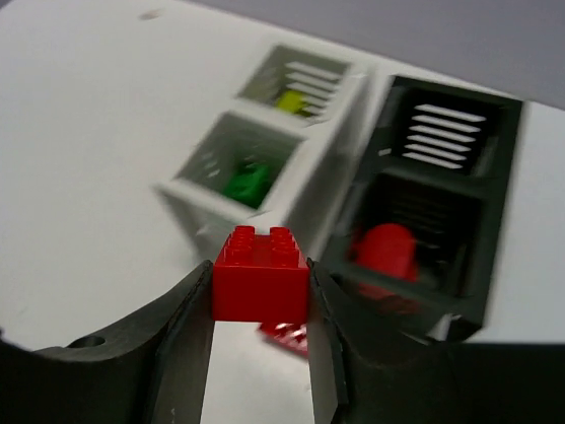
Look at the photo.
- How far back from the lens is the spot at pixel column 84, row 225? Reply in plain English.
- Maybe 44.4 cm.
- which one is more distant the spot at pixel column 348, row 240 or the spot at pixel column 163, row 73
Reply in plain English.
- The more distant is the spot at pixel column 163, row 73.
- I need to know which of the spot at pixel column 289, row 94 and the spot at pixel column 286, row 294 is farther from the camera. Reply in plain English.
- The spot at pixel column 289, row 94 is further away.
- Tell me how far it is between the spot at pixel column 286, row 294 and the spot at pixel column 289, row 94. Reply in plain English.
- They're about 31.2 cm apart.
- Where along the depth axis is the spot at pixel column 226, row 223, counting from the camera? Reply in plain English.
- It's about 32.8 cm away.
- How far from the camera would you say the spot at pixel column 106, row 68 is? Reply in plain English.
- Approximately 57.9 cm.
